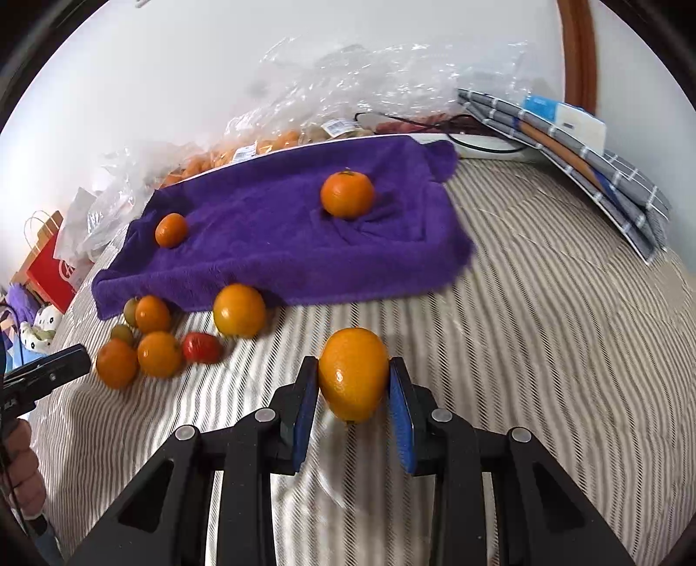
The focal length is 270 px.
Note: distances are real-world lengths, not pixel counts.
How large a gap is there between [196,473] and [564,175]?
0.430 meters

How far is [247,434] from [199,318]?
0.480 ft

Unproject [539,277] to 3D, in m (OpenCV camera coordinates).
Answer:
(0.129, -0.013, 0.154)

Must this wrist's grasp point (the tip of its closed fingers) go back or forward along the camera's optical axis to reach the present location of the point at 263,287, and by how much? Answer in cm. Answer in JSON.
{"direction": "forward", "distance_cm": 2.9}

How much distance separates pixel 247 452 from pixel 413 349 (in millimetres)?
102

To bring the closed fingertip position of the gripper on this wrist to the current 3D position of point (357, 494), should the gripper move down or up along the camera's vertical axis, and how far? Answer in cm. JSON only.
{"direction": "down", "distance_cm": 5.1}

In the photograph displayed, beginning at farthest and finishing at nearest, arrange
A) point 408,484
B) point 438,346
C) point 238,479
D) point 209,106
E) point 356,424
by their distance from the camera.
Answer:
1. point 209,106
2. point 438,346
3. point 356,424
4. point 408,484
5. point 238,479

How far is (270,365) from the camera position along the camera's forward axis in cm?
14.5

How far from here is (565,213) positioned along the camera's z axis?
195mm

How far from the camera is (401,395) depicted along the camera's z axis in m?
0.087

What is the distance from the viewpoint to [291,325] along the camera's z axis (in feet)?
0.535

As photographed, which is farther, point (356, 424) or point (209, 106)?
point (209, 106)

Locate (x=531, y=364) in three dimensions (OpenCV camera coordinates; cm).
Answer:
(9.6, 3.7, 11.8)

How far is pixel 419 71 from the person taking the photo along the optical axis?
11.58 inches

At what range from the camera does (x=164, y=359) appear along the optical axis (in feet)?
0.453

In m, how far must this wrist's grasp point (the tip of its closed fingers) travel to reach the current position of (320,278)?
0.055

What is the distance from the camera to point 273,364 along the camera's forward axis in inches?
5.73

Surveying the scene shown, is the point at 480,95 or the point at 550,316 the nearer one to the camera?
the point at 550,316

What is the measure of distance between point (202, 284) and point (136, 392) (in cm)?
10.2

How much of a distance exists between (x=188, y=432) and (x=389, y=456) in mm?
84

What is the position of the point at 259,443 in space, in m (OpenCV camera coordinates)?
(-0.026, 0.040, 0.062)

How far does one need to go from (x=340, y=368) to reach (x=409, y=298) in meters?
0.076

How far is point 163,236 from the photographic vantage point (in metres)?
0.236

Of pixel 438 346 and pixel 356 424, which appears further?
pixel 438 346

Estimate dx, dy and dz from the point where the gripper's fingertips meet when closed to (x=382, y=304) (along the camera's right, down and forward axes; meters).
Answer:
(0.016, -0.032, 0.033)

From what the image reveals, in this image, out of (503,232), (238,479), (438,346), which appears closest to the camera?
(238,479)

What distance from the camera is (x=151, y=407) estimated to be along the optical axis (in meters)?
0.134
